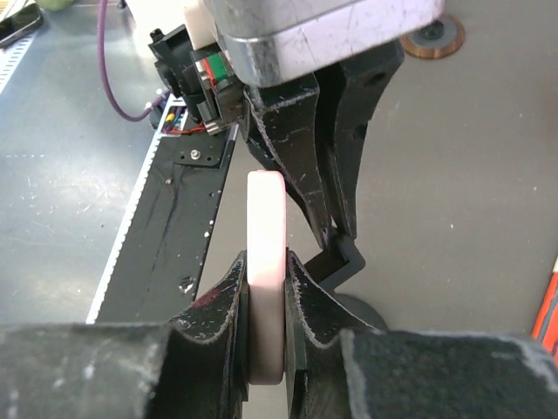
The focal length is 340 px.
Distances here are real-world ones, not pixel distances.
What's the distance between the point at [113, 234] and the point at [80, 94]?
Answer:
Approx. 0.287 m
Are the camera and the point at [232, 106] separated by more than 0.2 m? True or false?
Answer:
False
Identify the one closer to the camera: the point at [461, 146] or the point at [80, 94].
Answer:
The point at [461, 146]
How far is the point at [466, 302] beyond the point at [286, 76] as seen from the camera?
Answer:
Approx. 0.265 m
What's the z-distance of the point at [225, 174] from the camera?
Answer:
Approx. 0.469 m
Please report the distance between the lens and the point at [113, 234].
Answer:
Approx. 0.454 m
